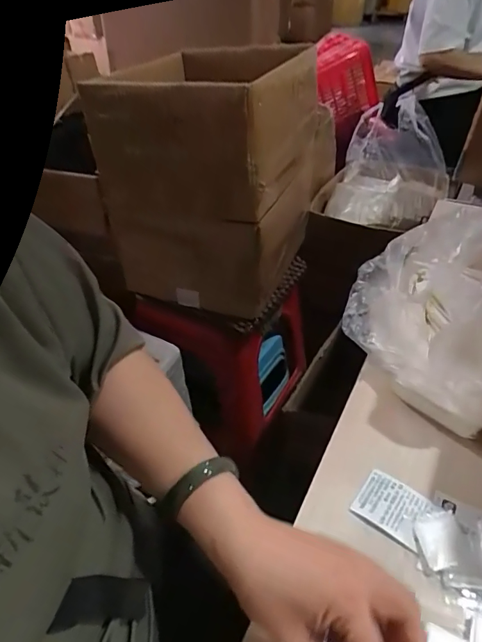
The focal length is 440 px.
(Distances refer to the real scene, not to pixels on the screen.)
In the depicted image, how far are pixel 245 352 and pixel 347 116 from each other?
1.586 metres

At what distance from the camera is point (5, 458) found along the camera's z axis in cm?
22.1

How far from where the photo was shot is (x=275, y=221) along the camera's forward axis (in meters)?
1.070

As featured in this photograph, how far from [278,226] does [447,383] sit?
0.707 meters

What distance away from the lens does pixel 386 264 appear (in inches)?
21.71

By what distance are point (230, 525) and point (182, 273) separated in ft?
1.855

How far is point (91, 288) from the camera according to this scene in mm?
350

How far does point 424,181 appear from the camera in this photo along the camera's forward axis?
1136 mm

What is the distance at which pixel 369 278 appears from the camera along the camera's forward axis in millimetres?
587

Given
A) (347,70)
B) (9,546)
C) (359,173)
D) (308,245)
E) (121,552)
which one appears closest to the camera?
(9,546)

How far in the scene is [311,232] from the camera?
40.17 inches

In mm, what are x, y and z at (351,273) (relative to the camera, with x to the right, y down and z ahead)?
(257, -110, 1029)

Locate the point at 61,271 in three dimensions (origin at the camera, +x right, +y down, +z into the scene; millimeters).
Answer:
(-137, -38, 339)

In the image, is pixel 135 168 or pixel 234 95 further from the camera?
pixel 135 168

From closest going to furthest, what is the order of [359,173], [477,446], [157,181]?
1. [477,446]
2. [157,181]
3. [359,173]

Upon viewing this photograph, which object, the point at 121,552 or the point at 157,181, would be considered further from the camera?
the point at 157,181

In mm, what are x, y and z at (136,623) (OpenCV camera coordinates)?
(-76, 221, 323)

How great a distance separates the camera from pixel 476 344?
16.30 inches

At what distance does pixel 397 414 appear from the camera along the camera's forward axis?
0.480m

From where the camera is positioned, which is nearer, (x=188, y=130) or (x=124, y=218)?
(x=188, y=130)

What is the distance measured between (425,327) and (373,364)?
0.298ft

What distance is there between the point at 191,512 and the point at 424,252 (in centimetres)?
36.4

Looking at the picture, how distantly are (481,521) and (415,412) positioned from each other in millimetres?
120
